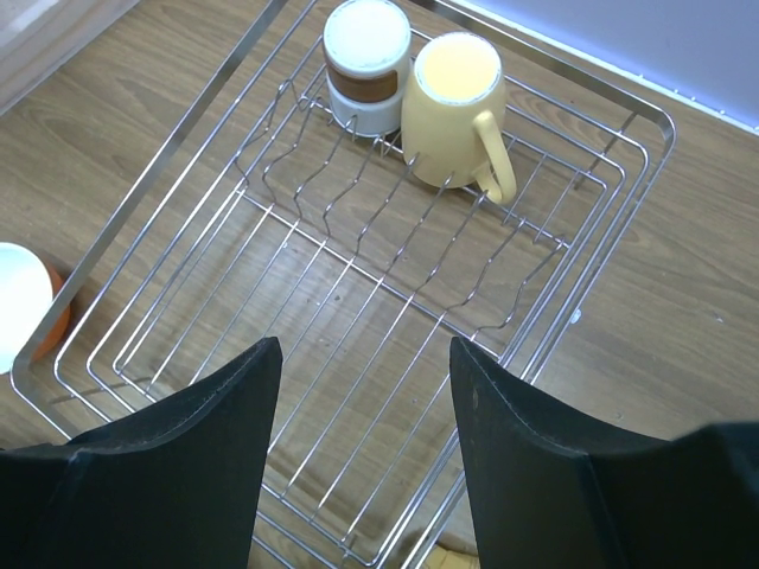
Along the viewing direction, how far away is the yellow mug seen at (454,100)? Reply in plain English.
Answer: Maybe 30.2 cm.
How far do the fingertips need to slide left or right to match up with the rack seen at (269,222)? Reply in plain English.
Answer: It comes to 10.0 cm to the left.
gripper axis vs the yellow mug seen at (454,100): inside 3 cm?
Answer: no
Is the rack seen at (269,222) beyond where the jaws end up after a 19 cm advance along their pointing direction?
Answer: yes
